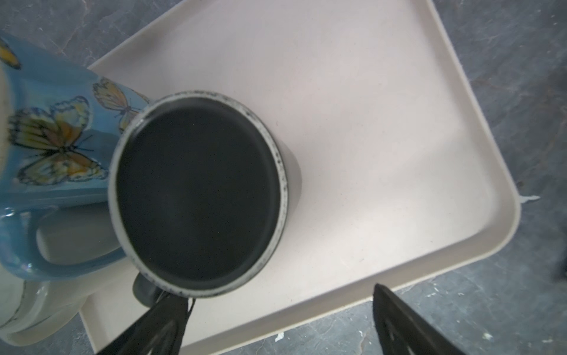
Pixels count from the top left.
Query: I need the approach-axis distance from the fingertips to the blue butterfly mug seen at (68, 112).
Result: Roughly 4.1 centimetres.
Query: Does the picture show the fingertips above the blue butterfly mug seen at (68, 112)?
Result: No.
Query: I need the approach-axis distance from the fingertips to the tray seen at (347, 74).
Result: Roughly 11.7 centimetres.
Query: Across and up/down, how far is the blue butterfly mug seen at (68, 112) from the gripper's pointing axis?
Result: It's 10.4 centimetres to the left and 7.2 centimetres up in the gripper's frame.
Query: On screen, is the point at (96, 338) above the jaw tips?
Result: No.
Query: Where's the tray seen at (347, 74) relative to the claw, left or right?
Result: Confirmed: right.
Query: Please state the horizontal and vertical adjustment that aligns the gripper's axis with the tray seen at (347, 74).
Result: The in-plane displacement from the gripper axis to the tray seen at (347, 74) amounts to 5.5 centimetres to the right and 8.8 centimetres up.
